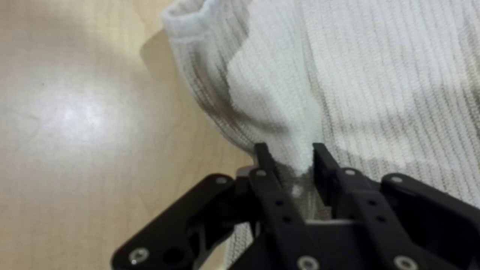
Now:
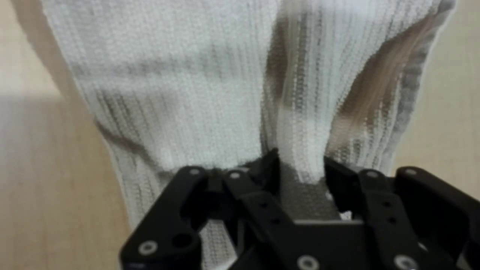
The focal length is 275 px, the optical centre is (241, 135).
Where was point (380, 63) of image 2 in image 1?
out of view
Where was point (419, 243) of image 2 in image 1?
on the gripper
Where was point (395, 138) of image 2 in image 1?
out of view
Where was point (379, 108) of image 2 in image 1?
out of view
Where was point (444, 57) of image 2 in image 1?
out of view
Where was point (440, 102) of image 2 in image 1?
out of view
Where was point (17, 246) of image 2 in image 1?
out of view
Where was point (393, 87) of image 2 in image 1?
out of view
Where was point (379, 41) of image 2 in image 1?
out of view
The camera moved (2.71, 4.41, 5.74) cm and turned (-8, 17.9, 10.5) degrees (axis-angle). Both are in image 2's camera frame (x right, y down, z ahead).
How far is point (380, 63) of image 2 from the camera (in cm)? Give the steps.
In image 1: out of view, so can't triangulate
Estimated depth ≈ 16.1 cm
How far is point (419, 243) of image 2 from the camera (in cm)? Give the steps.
In image 1: it moves with the camera, so can't triangulate
Estimated depth ≈ 7.7 cm
